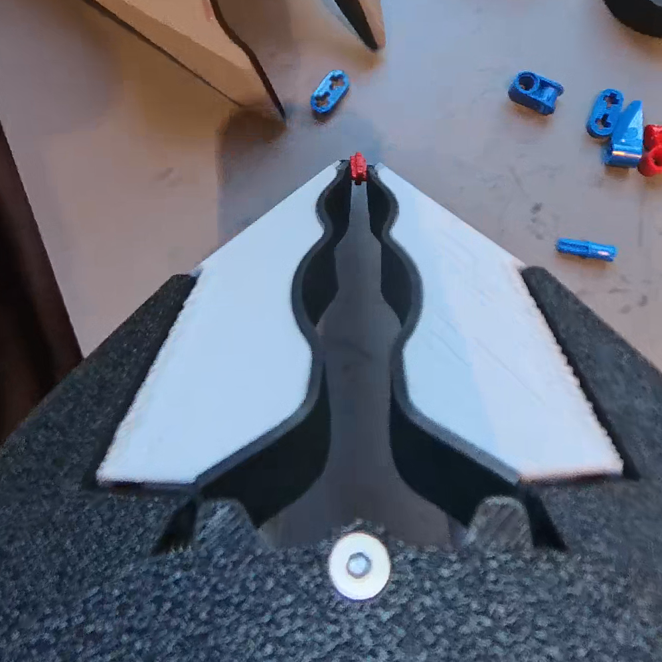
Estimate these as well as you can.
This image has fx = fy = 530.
Q: How far away does the surface at (610, 261) sit from the point where this was shot?
A: about 6.0 inches
Q: How much farther from the camera is the surface at (2, 314) than the surface at (404, 244)?
A: about 3.6 inches
Q: Which one is less deep in the scene, the surface at (238, 130) or the surface at (242, 66)?
A: the surface at (242, 66)
Q: Estimate the camera's range to the surface at (21, 157).
A: about 6.7 inches
Q: please estimate depth for the surface at (427, 333)
A: about 3.3 inches
